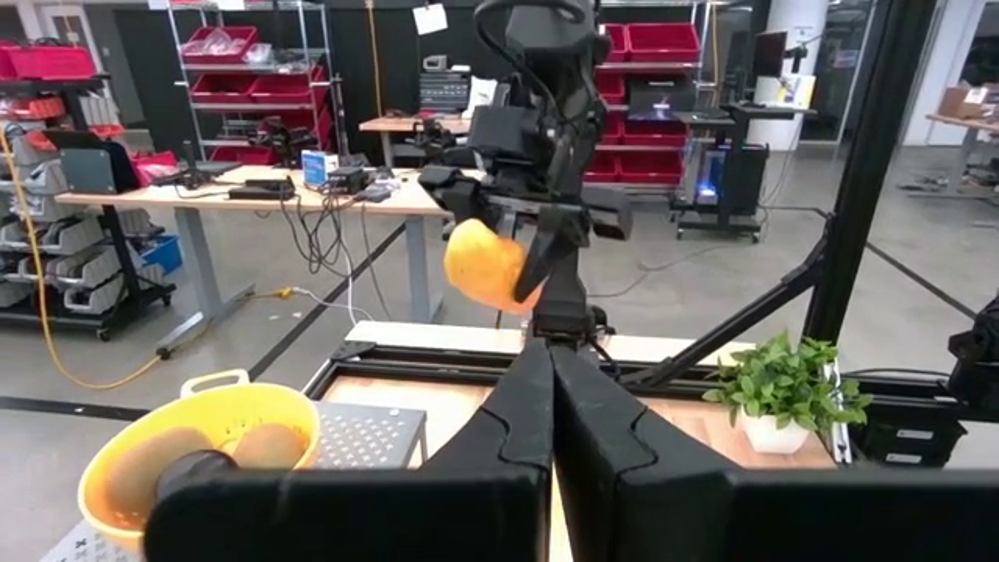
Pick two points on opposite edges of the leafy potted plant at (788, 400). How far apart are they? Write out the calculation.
Physical span ≈ 13.7 cm
Endpoints: (765, 343), (805, 440)
Apparent span = sqrt((805 - 765)^2 + (440 - 343)^2) = 105 px
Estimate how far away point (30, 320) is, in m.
2.56
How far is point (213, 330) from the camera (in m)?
2.67
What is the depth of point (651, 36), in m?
4.25
